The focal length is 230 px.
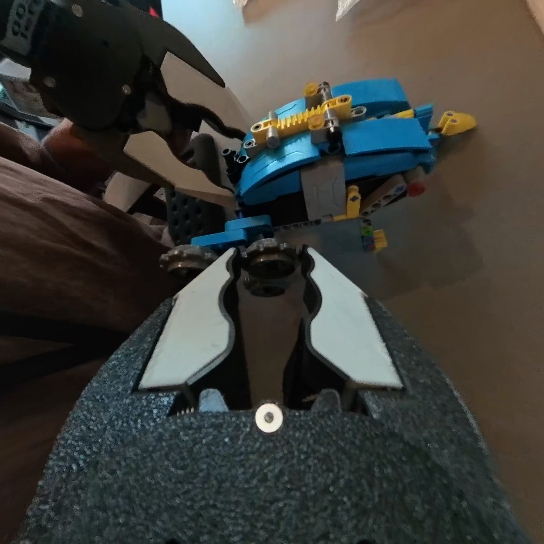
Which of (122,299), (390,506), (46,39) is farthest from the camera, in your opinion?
(122,299)

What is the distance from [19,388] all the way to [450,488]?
0.251m

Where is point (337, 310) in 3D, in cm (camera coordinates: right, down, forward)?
(2.5, 1.5, 8.6)

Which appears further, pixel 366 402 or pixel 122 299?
pixel 122 299

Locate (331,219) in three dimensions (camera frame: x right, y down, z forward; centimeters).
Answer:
(3.9, -3.5, 15.2)

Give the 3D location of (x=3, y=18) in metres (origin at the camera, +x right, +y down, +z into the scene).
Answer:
(-0.127, -0.119, 0.108)

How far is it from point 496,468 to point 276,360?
174mm

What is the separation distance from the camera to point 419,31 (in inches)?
7.35

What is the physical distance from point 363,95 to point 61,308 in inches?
10.94

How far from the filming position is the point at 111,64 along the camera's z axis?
145 mm

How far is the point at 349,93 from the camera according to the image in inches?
5.21

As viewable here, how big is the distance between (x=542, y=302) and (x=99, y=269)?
35.9 cm

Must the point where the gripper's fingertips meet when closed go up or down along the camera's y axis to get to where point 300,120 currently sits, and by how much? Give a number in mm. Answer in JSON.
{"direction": "up", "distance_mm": 68}

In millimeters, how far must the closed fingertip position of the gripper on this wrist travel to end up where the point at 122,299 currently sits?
188

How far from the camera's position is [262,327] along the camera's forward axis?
0.258 meters

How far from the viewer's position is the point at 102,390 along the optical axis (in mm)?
61

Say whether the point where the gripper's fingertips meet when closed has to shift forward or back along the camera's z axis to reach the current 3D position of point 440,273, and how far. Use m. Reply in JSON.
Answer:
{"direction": "forward", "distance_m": 0.019}

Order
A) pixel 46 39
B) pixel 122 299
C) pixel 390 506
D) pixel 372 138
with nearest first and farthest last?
pixel 390 506 < pixel 372 138 < pixel 46 39 < pixel 122 299

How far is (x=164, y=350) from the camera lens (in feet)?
0.234

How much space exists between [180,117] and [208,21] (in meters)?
0.280

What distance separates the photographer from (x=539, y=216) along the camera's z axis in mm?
145

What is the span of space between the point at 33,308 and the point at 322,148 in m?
0.246

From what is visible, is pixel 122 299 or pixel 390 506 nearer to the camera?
pixel 390 506

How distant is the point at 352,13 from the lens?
217mm

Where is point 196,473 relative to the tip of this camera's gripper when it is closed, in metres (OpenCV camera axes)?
(-0.014, 0.053, -0.109)

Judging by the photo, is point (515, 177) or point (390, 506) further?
point (515, 177)

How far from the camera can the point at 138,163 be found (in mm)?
165
